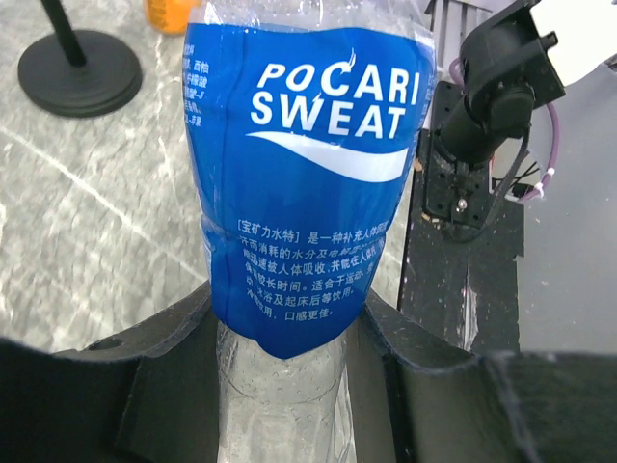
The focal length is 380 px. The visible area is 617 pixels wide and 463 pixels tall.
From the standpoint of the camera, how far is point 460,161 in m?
0.410

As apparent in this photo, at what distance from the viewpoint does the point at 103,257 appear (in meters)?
0.319

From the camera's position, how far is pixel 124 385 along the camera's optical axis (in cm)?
4.5

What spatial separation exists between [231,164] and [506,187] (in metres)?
0.402

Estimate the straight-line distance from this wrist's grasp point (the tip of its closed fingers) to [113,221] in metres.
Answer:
0.250

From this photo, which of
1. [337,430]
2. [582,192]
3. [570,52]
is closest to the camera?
[337,430]

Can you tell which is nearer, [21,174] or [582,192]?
[21,174]

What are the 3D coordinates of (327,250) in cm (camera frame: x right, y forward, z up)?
(0.4, 7.8, -0.3)

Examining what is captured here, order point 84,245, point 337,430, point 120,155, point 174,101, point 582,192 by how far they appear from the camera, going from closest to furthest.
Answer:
point 337,430 < point 84,245 < point 120,155 < point 174,101 < point 582,192

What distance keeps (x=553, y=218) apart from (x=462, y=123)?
152 mm

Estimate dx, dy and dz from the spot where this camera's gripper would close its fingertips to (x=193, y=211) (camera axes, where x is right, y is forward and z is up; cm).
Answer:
(-10.0, 20.1, 3.8)

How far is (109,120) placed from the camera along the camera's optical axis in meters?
0.378

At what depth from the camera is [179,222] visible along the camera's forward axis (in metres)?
0.343

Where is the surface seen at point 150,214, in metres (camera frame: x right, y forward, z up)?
(-0.142, 0.342, 0.018)

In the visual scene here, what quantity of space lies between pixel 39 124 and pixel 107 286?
18.6 centimetres

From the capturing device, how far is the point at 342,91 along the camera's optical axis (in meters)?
0.066

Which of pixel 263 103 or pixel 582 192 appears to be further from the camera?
pixel 582 192

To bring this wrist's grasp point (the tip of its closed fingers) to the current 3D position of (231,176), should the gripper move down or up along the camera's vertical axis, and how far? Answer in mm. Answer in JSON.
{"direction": "up", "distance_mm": 29}

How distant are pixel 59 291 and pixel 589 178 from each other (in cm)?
57.1

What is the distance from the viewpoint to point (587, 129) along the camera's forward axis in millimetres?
488

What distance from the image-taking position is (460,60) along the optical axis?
351 mm

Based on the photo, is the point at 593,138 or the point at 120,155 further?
the point at 593,138

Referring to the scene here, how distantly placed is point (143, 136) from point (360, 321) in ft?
1.155

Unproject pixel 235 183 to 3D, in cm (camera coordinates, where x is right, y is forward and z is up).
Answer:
(-1.4, 7.6, 1.0)

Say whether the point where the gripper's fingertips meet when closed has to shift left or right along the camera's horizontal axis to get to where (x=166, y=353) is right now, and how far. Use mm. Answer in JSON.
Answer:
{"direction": "left", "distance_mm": 21}

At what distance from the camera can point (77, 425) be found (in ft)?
0.130

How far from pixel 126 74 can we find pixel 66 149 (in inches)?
3.95
